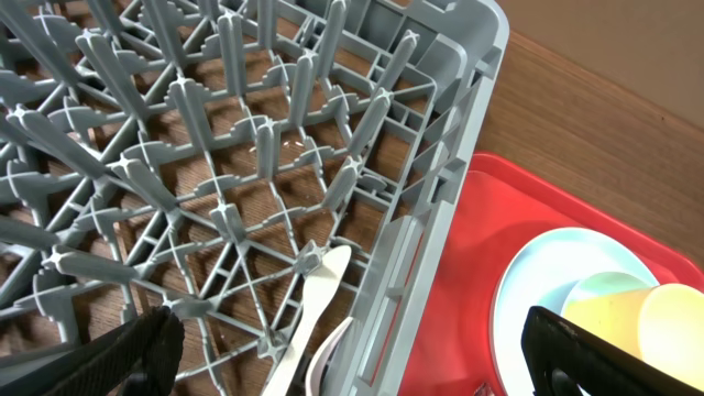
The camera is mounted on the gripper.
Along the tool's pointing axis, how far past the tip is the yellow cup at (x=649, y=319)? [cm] Close to 9 cm.
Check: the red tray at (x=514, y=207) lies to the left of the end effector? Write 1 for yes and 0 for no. 0
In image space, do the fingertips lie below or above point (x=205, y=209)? The fingertips appear below point (x=205, y=209) in the camera image.
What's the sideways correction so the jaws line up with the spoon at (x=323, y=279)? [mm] About 19 mm left, I think.
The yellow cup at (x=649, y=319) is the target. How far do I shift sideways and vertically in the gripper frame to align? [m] The in-plane displacement from the gripper axis to the yellow cup at (x=649, y=319) amounts to 0.19 m right and 0.09 m down.
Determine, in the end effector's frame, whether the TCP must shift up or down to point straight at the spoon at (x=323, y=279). In the gripper frame, pointing straight at the spoon at (x=323, y=279) requires the gripper to move down.
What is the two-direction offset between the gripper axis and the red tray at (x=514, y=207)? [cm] The in-plane displacement from the gripper axis to the red tray at (x=514, y=207) amounts to 15 cm right and 8 cm down.
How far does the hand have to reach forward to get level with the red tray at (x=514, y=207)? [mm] 225 mm along the approach axis.
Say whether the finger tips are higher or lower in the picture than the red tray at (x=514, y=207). The finger tips are lower in the picture.
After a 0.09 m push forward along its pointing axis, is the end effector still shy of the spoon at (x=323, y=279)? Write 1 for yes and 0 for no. 1
